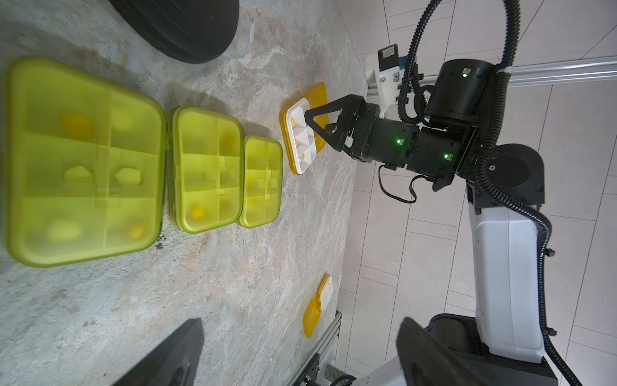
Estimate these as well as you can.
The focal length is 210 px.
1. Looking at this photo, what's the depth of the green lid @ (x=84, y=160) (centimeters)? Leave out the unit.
11.5
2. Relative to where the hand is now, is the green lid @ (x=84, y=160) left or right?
left
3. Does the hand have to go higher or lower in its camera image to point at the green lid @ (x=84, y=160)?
up
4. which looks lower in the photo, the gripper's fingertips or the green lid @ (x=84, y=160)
the gripper's fingertips
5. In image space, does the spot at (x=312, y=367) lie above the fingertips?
no
